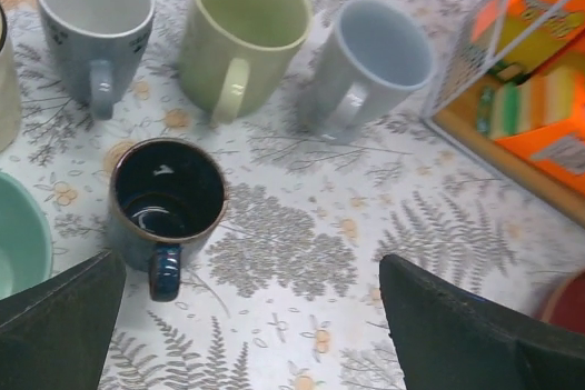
If you had to point to where the blue mug located at (x=168, y=201) isn't, would you point left or right of centre? Format: JSON
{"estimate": "right"}
Which side of the white mug located at (x=376, y=57) is the handle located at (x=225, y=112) not on, right or left? Format: JSON
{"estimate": "right"}
If the handle tows the white mug located at (x=376, y=57) behind it, which way is the pair heading in the image, left or right? Format: JSON
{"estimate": "left"}
